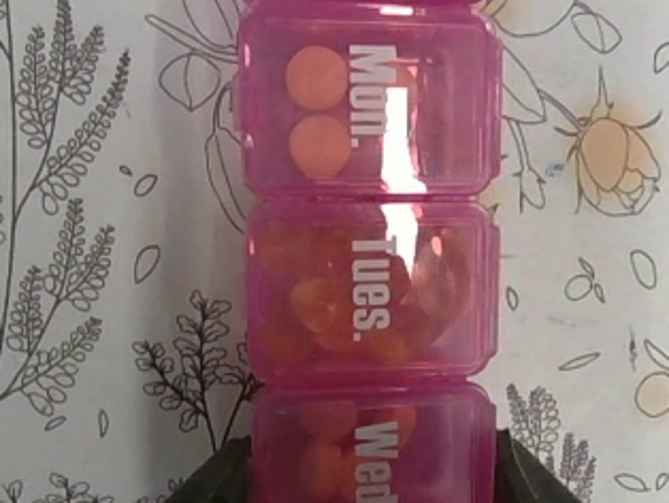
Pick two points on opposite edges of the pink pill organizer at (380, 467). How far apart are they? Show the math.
Actual size ~ 3.8 cm
Edge pixels: (254, 475), (492, 463)
Apparent size = sqrt((492 - 254)**2 + (475 - 463)**2) = 238 px
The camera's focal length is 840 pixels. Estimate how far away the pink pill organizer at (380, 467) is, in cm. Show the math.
Distance = focal length * actual size / apparent size = 840 * 3.8 / 238 = 13.4 cm
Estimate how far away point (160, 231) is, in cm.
14.3
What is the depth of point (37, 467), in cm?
14.6
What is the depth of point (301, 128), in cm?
12.1
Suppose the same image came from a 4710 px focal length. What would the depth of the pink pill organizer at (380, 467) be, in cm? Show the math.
Distance = focal length * actual size / apparent size = 4710 * 3.8 / 238 = 75.2 cm
